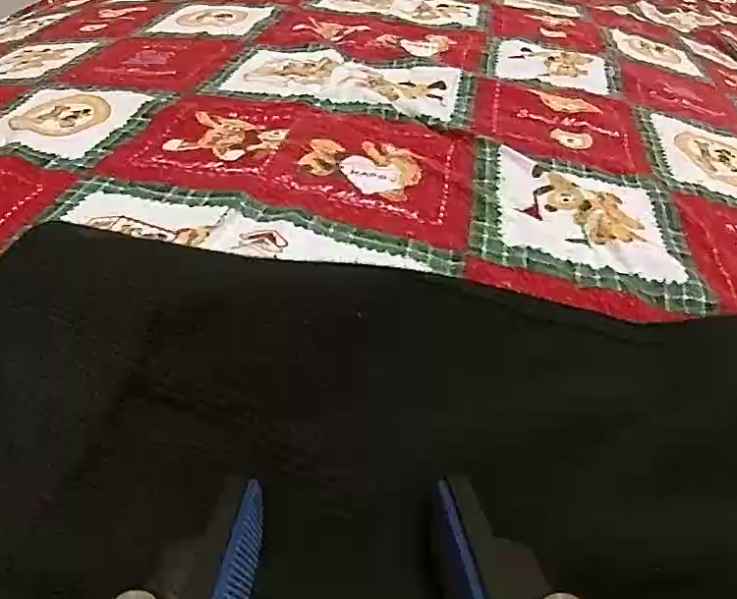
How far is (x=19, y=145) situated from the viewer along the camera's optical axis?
0.238 meters

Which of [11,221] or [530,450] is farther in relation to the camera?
[11,221]

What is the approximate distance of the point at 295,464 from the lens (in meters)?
0.119

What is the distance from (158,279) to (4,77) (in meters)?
0.283

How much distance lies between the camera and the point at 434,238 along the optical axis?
0.666ft

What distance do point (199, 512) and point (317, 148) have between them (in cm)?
17.6

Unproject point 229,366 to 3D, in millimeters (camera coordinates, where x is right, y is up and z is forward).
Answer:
(-31, -15, 132)

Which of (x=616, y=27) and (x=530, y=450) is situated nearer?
(x=530, y=450)

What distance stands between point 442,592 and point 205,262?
0.098 metres

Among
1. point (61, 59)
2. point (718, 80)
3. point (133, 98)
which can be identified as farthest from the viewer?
point (718, 80)

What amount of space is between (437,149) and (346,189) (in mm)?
54

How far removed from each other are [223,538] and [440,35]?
382 mm

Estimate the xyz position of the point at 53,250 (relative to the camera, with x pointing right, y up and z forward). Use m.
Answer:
(-0.083, 0.014, 0.144)

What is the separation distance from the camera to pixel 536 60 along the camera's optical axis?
363 millimetres

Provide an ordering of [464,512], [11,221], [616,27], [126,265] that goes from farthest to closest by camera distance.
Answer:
1. [616,27]
2. [11,221]
3. [126,265]
4. [464,512]

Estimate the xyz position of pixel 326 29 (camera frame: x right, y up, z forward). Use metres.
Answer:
(-0.027, 0.186, 0.388)

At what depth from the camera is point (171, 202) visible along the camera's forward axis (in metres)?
0.208

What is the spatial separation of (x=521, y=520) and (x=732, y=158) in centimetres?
27.7

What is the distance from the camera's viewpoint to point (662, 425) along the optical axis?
0.126 meters

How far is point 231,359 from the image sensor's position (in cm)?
13.4

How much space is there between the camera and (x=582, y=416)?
13.1 cm

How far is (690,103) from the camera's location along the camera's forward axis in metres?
0.338

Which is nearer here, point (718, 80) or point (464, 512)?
point (464, 512)
